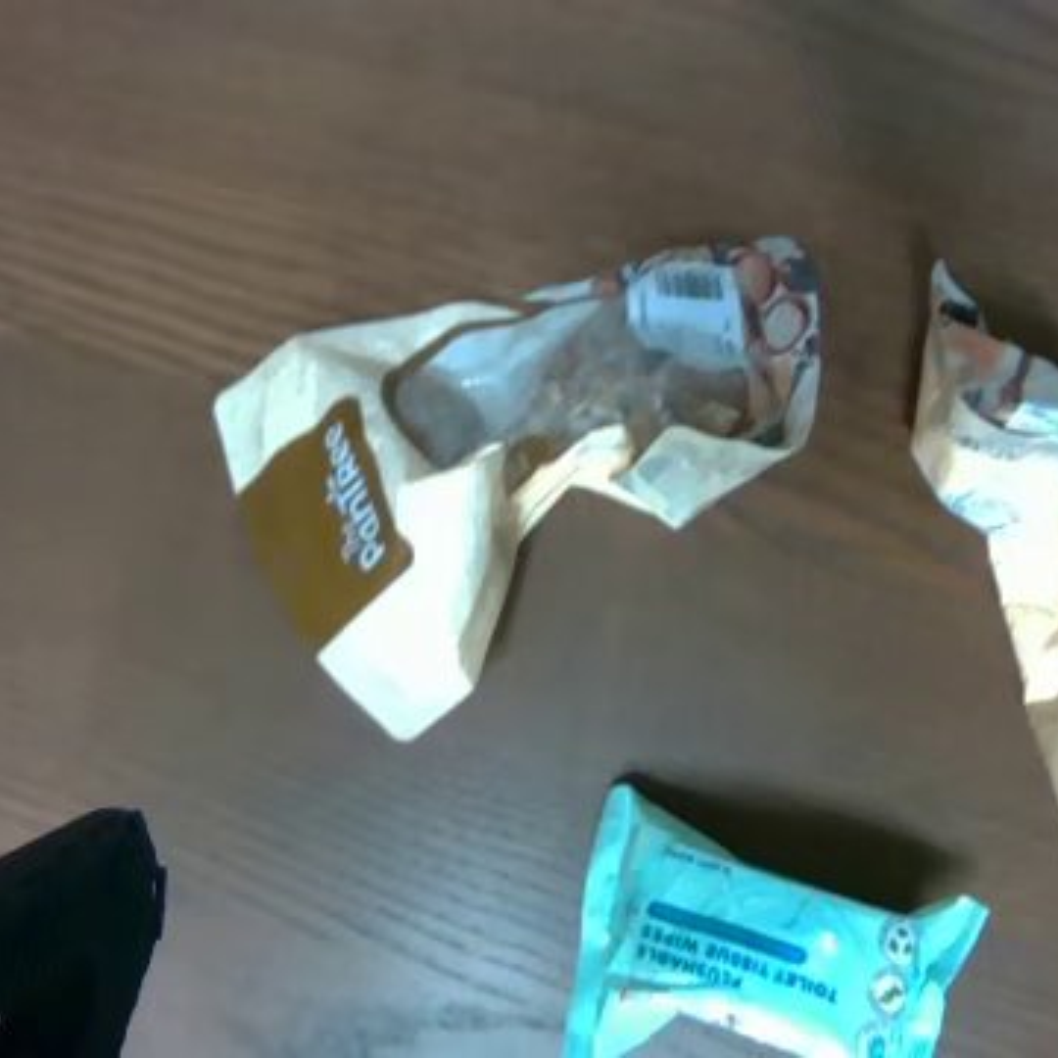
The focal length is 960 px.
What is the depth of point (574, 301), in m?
0.35
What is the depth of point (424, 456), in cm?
30.3
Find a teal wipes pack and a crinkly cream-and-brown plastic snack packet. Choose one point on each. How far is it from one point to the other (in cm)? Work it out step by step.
Teal wipes pack: at (724, 944), depth: about 28.6 cm
Crinkly cream-and-brown plastic snack packet: at (415, 427), depth: about 31.4 cm
Difference across the image: about 18.6 cm
Depth difference = 31.4 - 28.6 = 2.8 cm
Distance = sqrt(difference across the image^2 + depth difference^2) = sqrt(18.6^2 + 2.8^2) = 18.8 cm
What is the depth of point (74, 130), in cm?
38.4
